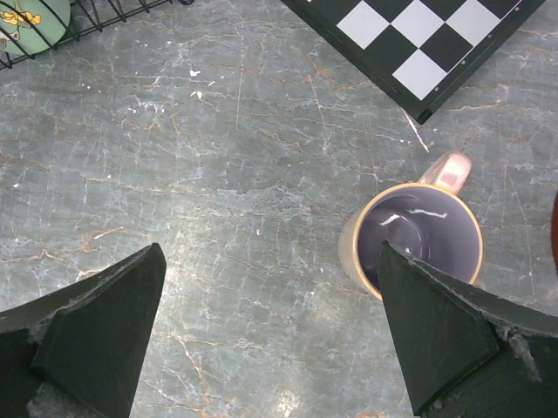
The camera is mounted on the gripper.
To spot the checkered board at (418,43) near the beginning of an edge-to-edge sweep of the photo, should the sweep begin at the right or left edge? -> right
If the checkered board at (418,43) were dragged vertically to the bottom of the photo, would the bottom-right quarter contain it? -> yes
